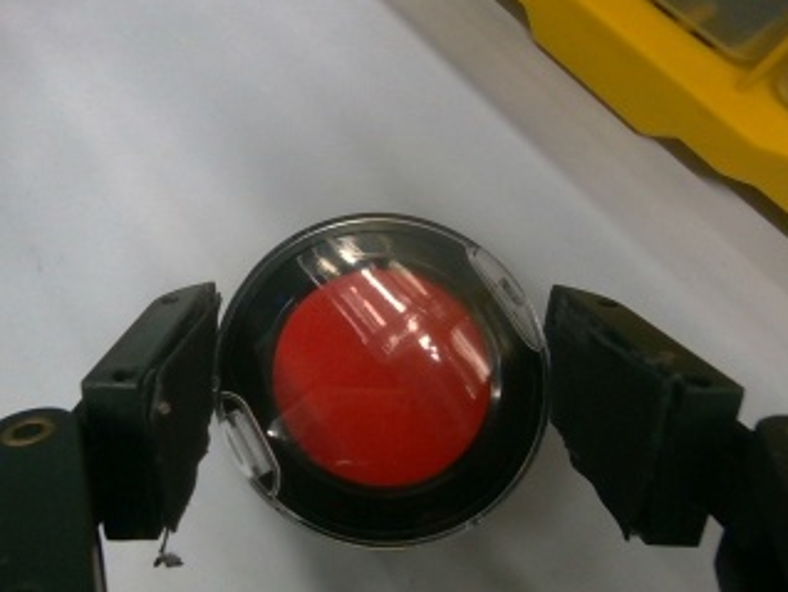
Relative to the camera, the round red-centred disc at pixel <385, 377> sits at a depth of 3 in.
